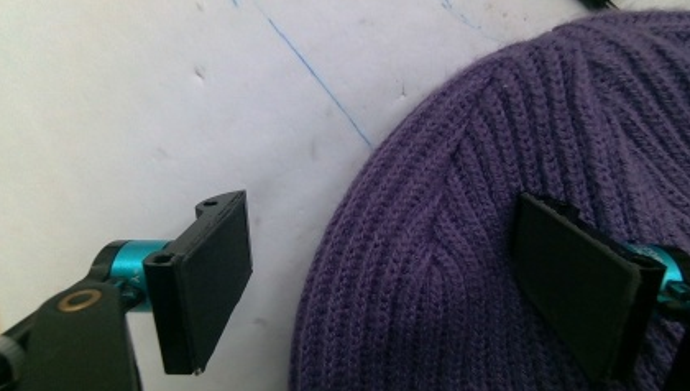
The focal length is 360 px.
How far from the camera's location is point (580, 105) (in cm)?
8.8

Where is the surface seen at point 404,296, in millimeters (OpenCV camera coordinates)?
(15, 25, 87)

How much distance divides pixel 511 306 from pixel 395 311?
0.03 metres

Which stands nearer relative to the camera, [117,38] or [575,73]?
[575,73]

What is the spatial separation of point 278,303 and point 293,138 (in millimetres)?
55

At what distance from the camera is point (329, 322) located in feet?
0.28

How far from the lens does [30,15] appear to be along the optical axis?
146 millimetres

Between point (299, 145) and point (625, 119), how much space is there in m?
0.09

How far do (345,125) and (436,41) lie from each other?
44 millimetres

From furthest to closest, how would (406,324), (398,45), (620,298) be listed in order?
(398,45) > (406,324) > (620,298)

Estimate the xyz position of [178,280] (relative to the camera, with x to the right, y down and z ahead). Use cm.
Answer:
(-3.0, 1.5, 6.4)

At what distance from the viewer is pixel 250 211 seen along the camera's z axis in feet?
0.39

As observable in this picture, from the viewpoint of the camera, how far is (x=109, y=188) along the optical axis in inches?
4.99

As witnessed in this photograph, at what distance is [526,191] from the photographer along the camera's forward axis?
0.08 meters

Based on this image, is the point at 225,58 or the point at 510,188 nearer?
the point at 510,188

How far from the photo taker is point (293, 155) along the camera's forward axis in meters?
0.12

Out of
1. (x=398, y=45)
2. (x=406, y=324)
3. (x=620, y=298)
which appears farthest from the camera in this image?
(x=398, y=45)

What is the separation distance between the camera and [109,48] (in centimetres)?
13.9

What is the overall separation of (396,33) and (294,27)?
0.04m

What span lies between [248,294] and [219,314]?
0.117ft

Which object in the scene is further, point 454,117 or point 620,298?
point 454,117

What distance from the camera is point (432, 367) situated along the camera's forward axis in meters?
0.08

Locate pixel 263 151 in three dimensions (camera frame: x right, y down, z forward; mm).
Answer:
(-28, -15, 123)
